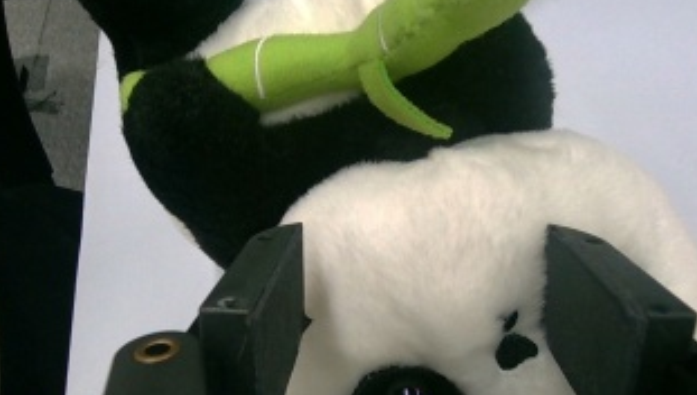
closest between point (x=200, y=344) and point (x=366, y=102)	Point (x=200, y=344)
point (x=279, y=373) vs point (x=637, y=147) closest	Point (x=279, y=373)
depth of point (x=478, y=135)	12.4 centimeters
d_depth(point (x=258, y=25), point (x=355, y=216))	2.9 centimeters
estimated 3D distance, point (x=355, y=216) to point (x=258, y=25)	6.4 centimeters
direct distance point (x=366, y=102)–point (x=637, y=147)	20.0 centimeters
